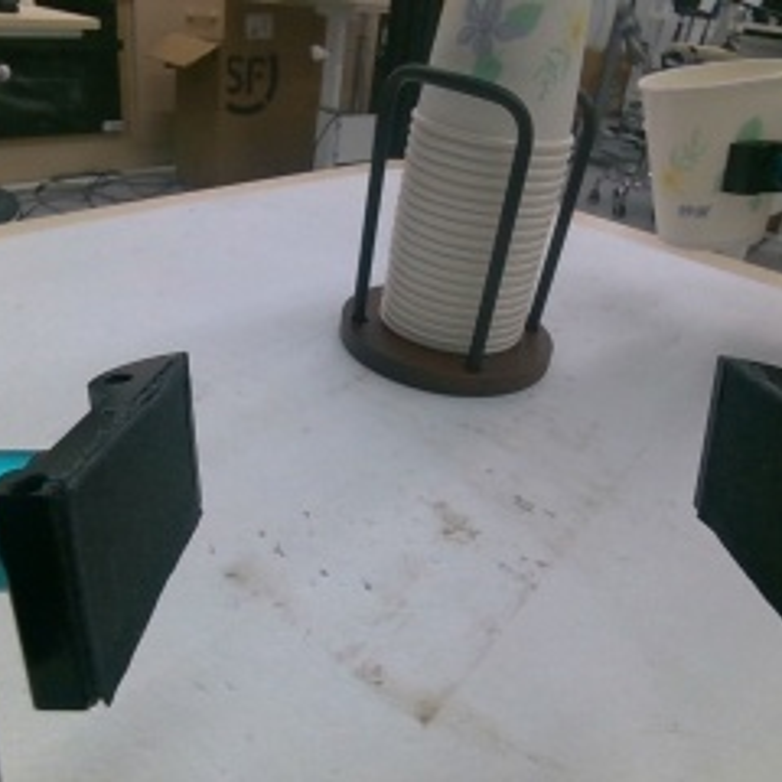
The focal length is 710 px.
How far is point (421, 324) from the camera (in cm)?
33.1
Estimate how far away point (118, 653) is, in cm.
7.7
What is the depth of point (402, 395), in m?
0.317
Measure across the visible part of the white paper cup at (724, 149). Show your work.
Real span ≈ 9.5 cm
Edge pixels: (724, 63), (724, 249)
Apparent span = 249 − 63 = 186 px
